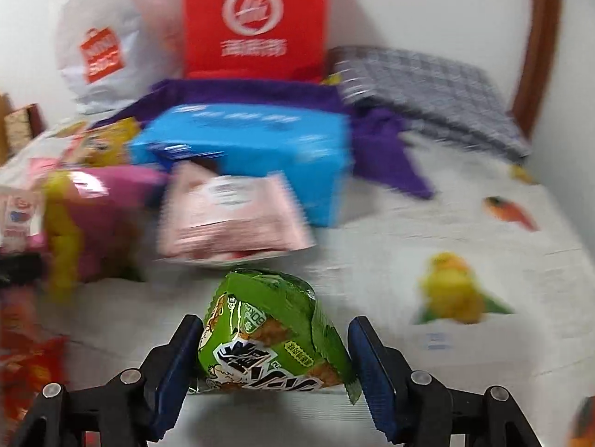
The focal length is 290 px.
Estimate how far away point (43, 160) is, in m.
0.24
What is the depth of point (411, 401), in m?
0.07
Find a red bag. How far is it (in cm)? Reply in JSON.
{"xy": [256, 6], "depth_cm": 31.4}
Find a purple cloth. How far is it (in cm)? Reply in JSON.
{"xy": [379, 154], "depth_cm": 23.8}
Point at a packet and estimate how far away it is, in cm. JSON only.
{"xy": [269, 334], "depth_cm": 8.8}
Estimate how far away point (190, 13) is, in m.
0.32
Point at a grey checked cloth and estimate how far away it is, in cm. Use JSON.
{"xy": [451, 102], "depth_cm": 35.5}
